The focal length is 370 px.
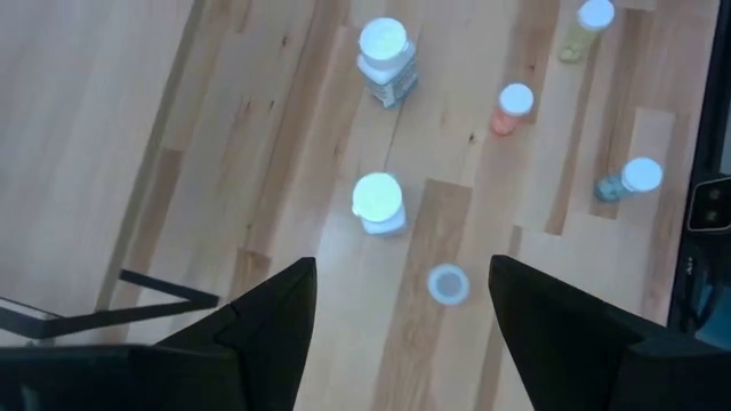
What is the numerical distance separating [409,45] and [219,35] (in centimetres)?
24.5

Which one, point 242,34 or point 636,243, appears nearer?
point 636,243

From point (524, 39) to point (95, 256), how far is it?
0.420m

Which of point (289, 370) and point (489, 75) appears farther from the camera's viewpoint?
point (489, 75)

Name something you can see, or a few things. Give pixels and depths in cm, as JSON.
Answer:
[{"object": "small bottle", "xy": [449, 283], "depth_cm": 29.4}, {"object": "white bottle", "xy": [379, 204], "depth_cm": 28.5}]

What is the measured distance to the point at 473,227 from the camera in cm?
35.6

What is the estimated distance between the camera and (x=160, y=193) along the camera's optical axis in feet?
1.336

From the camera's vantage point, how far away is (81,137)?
10.10 inches

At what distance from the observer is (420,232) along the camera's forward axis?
36.2 cm

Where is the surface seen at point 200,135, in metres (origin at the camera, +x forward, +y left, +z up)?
(0.411, 0.188, 0.083)

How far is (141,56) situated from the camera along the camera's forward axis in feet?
0.852

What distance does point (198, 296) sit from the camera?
38.3cm

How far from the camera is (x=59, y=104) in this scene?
10.37 inches

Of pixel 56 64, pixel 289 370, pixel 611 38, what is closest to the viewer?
pixel 289 370

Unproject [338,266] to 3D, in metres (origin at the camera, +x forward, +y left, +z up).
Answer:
(0.368, 0.030, -0.057)

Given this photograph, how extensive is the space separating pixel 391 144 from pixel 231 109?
18.4 cm

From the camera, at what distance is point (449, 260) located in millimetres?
354

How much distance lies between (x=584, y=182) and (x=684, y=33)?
177 mm
